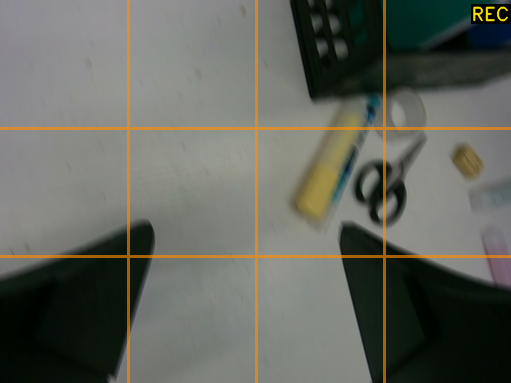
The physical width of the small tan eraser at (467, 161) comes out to 25 mm.
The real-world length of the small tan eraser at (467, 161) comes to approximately 38 mm.
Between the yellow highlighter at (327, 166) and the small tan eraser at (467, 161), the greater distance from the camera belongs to the small tan eraser.
